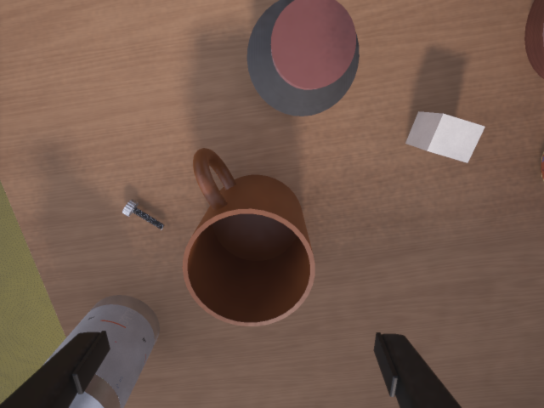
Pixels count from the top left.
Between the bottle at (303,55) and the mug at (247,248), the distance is 20.0 cm.
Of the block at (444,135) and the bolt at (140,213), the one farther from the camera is the bolt.
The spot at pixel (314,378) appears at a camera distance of 33.9 cm.
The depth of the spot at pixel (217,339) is 32.4 cm.
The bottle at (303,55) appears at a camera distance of 11.4 cm.
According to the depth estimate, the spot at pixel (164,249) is 29.3 cm from the camera.
